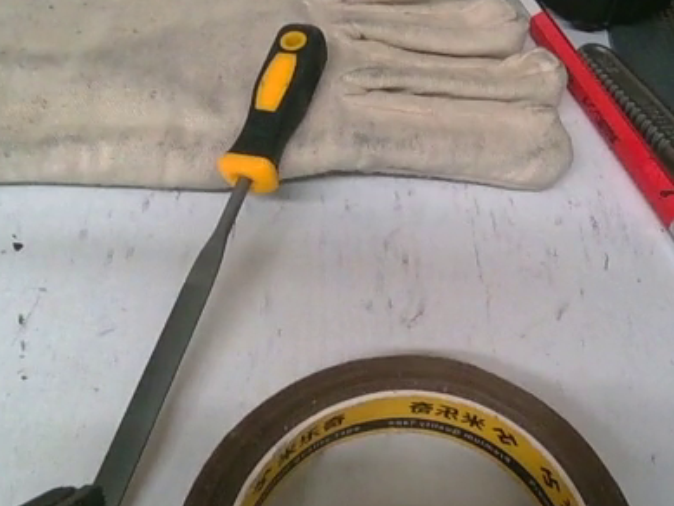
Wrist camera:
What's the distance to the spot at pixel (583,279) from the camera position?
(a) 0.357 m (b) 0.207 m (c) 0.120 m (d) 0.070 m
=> b
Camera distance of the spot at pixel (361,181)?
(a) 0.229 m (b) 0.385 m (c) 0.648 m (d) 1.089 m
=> a
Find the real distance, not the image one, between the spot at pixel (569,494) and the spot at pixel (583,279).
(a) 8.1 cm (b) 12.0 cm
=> a
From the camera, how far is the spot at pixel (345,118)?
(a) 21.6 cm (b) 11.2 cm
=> a
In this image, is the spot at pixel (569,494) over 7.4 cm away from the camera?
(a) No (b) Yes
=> b
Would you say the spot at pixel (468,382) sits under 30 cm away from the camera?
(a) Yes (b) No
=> a
